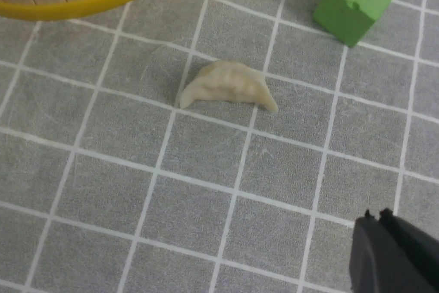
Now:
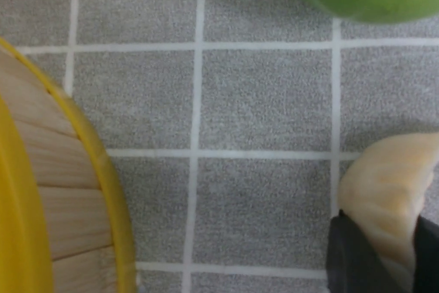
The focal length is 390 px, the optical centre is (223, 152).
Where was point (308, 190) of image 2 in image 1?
out of view
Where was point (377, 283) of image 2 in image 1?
on the gripper
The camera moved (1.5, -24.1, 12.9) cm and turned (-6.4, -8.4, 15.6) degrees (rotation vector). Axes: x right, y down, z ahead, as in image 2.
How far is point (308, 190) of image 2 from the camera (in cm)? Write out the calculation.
Same point in image 1: out of view, so can't triangulate
Depth ≈ 12.8 cm
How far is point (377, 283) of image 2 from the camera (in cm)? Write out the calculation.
Same point in image 1: it moves with the camera, so can't triangulate
Depth ≈ 8.3 cm
